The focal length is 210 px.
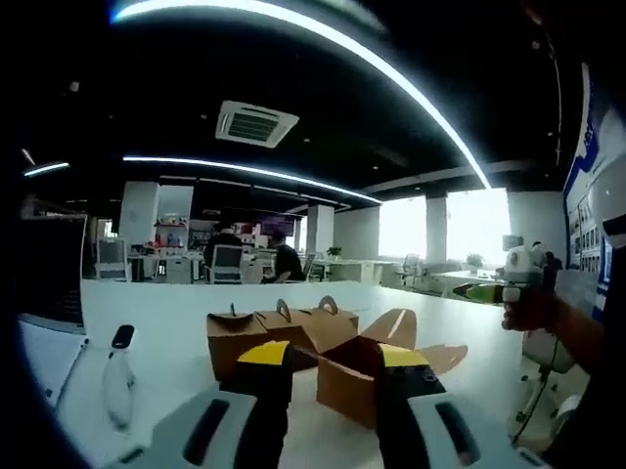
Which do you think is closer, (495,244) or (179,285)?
(179,285)

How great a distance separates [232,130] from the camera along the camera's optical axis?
2.09 meters

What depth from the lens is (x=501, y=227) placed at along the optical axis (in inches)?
121.78

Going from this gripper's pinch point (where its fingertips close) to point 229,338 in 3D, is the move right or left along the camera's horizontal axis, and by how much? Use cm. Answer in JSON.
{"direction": "left", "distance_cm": 14.3}

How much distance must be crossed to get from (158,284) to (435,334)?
115.9 centimetres

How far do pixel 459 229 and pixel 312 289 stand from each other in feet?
13.44

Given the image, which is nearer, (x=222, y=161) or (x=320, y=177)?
(x=222, y=161)

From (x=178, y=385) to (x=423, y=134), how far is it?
127.64 inches

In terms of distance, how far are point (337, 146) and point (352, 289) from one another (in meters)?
2.58

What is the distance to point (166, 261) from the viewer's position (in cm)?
225.8

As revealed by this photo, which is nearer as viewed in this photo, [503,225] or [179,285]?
[179,285]

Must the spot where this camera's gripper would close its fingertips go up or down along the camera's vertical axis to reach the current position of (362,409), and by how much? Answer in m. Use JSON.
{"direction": "down", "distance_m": 0.142}

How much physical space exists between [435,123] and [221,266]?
3.39 meters

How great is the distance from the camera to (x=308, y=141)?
2780 mm

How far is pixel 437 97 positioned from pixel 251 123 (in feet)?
7.04

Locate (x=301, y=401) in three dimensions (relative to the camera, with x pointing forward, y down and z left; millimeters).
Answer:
(236, 213, 38)

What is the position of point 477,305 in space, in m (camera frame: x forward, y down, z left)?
(0.749, 0.250, -0.691)

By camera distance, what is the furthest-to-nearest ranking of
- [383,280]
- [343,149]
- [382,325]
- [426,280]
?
[383,280] > [426,280] > [343,149] > [382,325]

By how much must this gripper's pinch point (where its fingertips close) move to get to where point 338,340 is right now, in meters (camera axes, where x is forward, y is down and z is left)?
(0.156, 0.079, -0.018)

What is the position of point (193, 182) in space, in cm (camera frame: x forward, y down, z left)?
(393.2, -164.6, 321.4)

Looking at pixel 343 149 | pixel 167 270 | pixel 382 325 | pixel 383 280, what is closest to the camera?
pixel 382 325

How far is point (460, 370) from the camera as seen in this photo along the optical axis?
0.29 metres

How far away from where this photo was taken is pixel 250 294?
853 millimetres

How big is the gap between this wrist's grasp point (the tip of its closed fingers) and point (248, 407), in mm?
79

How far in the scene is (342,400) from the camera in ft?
0.69

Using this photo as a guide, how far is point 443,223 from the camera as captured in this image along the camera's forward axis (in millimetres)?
4115

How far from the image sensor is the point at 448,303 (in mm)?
819
